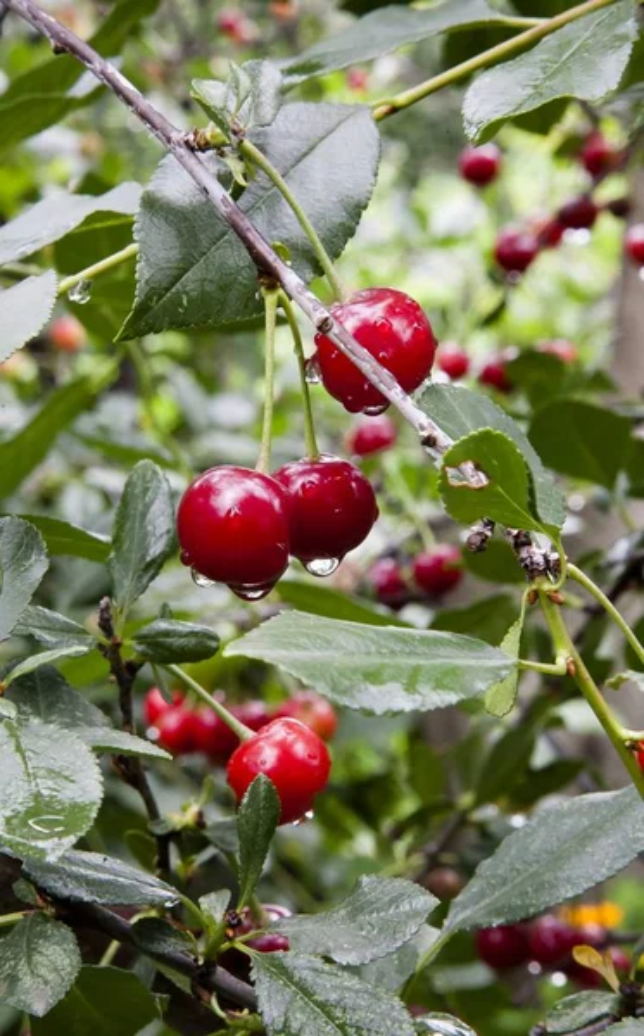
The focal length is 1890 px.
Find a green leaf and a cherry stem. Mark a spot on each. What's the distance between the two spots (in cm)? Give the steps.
Green leaf: at (373, 660), depth ≈ 27.4 cm
Cherry stem: at (268, 380), depth ≈ 31.2 cm
Gap across the image ≈ 4.6 cm
Depth gap = 31.2 − 27.4 = 3.8 cm
Straight-line distance = √(gap across the image² + depth gap²) = √(4.6² + 3.8²) = 6.0 cm
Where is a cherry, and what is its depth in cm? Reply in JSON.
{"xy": [235, 529], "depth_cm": 30.7}
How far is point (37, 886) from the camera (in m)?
0.307
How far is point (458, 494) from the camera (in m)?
0.286
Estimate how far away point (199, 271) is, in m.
0.319
